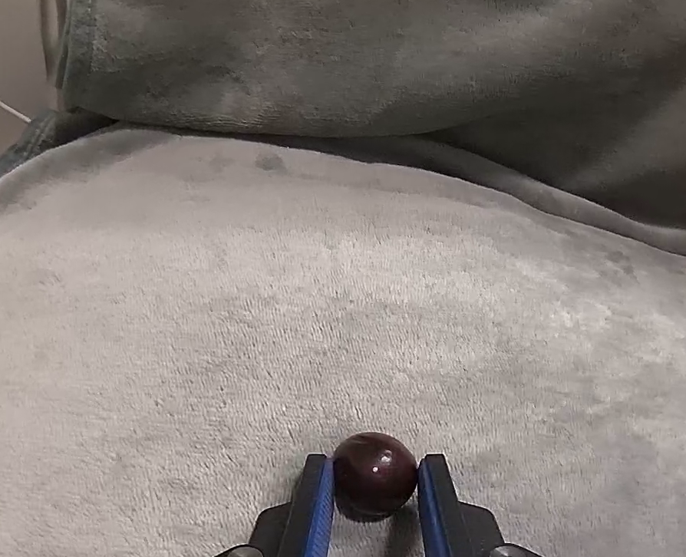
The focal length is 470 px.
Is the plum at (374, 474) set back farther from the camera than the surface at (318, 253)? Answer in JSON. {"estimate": false}
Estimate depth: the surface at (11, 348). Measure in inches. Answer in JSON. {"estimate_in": 5.0}
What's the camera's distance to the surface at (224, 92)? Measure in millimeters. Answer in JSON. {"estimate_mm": 221}
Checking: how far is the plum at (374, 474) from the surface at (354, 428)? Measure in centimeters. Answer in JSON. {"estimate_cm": 2.4}
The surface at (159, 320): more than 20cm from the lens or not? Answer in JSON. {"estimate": false}
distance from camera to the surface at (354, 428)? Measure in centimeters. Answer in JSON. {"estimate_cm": 13.2}
